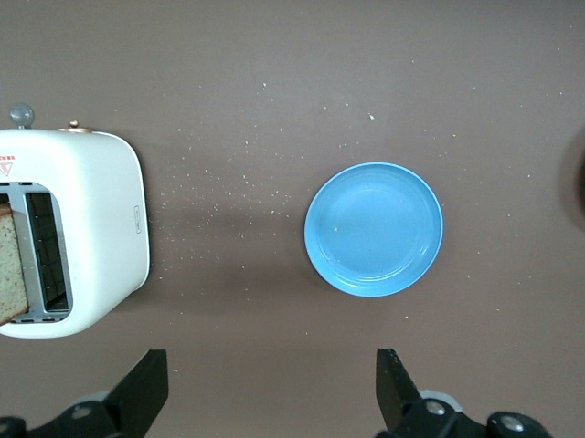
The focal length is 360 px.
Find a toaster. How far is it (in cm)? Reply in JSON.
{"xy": [71, 186], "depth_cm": 34.7}
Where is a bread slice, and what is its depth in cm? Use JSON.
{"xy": [13, 292], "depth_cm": 35.2}
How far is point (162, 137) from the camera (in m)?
0.493
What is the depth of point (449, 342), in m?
0.568
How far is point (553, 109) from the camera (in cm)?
49.8
